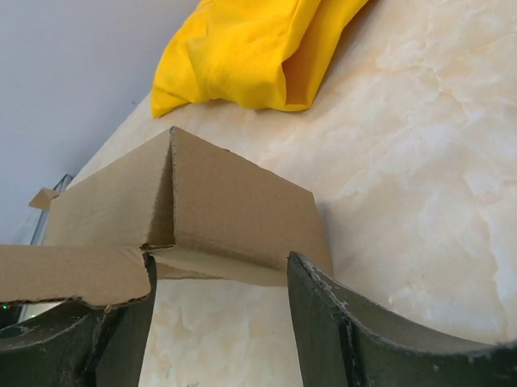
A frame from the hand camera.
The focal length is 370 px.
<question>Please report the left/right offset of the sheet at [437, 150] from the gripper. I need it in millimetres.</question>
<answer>99 millimetres right</answer>
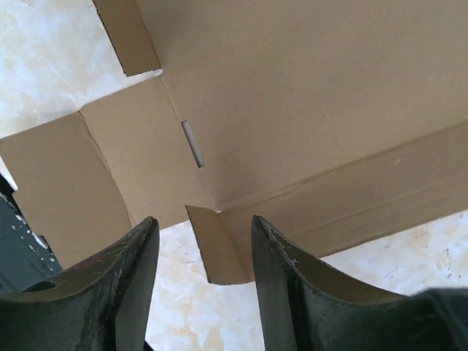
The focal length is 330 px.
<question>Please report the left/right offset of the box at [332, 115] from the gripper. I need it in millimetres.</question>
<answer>76 millimetres right</answer>
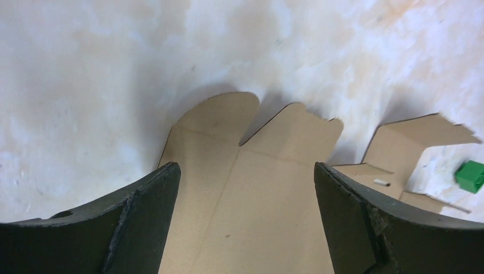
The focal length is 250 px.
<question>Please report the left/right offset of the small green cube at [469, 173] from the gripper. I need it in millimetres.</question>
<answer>303 millimetres right</answer>
